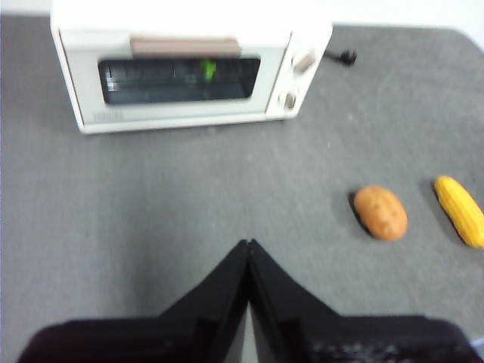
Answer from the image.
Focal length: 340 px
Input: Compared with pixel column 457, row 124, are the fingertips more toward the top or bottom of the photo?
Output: bottom
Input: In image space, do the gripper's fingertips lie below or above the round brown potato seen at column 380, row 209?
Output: below
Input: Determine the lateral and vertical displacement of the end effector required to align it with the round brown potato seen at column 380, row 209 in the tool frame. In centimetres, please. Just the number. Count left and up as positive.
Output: (-19.5, -14.5)
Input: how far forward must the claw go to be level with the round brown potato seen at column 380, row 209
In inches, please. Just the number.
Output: 14.0
